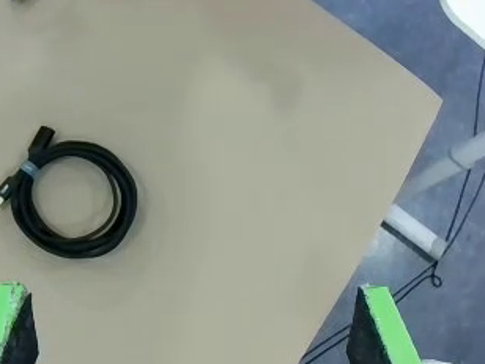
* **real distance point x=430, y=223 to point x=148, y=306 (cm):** 128.5
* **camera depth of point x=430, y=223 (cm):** 164.9
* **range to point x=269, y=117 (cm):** 62.4
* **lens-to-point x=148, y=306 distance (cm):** 54.3
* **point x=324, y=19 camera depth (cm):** 67.7
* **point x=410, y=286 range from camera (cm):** 158.4
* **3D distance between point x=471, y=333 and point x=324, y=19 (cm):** 127.2
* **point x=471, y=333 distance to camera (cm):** 159.3
